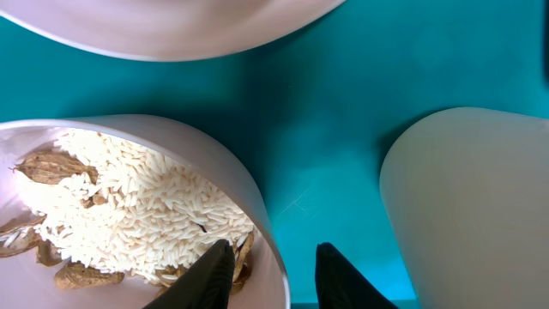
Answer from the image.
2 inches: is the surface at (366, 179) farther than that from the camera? yes
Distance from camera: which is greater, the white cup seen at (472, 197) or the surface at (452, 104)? Of the white cup seen at (472, 197) and the surface at (452, 104), the one farther from the camera is the surface at (452, 104).
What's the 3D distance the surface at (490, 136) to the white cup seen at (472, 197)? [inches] Measured in 3D, the distance from the surface at (490, 136) to the white cup seen at (472, 197) is 0.9 inches.
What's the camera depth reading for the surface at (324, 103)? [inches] From the viewpoint of this photo, the surface at (324, 103) is 4.4 inches away.
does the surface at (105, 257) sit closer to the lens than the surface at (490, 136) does no
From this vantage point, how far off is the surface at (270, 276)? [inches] The surface at (270, 276) appears at a camera distance of 4.4 inches.
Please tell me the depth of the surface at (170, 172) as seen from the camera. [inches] Looking through the camera, the surface at (170, 172) is about 4.1 inches away.
